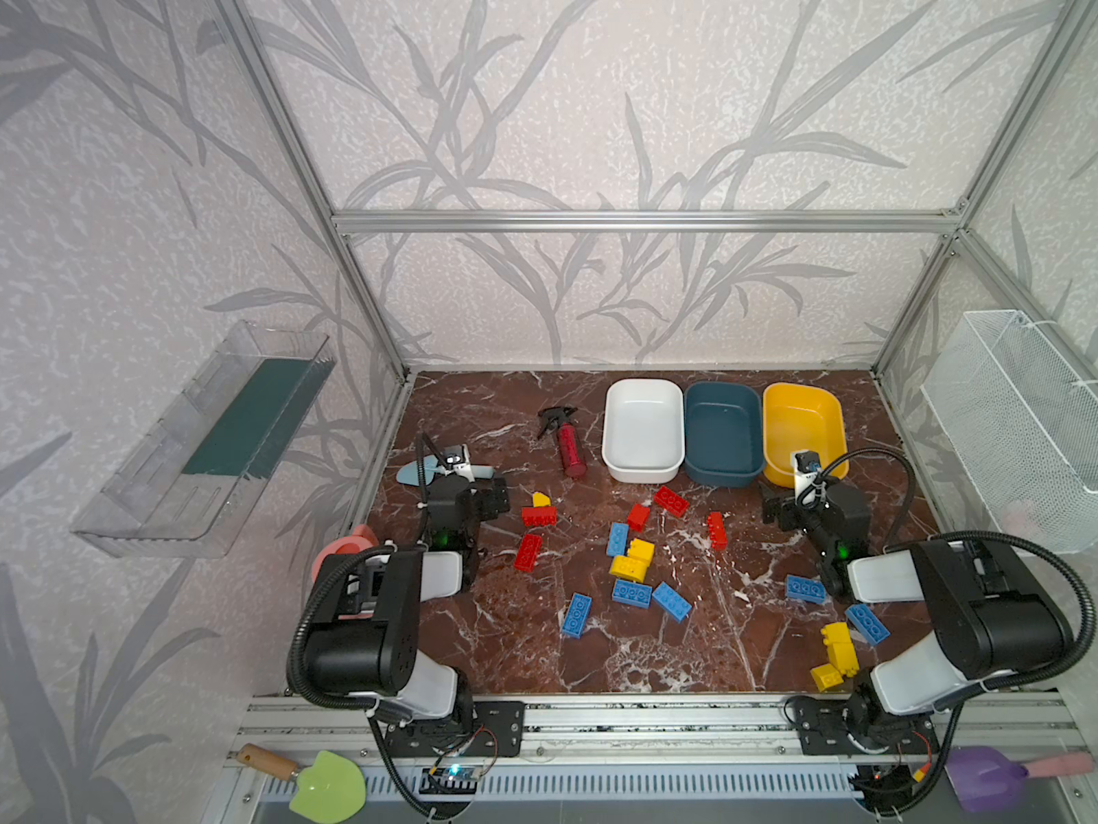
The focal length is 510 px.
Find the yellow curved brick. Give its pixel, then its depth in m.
(633, 569), 0.895 m
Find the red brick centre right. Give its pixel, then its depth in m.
(716, 525), 0.937 m
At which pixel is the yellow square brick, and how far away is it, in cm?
(638, 548), 90.7 cm
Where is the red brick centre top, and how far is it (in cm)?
(664, 498), 98.4 cm
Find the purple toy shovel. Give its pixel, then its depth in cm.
(983, 779), 70.3 cm
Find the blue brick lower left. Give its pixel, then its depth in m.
(575, 623), 0.832 m
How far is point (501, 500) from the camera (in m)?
0.89
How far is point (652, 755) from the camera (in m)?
0.74
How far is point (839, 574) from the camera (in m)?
0.72
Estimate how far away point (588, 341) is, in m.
1.22
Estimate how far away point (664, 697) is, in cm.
78.5
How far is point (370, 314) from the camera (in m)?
1.10
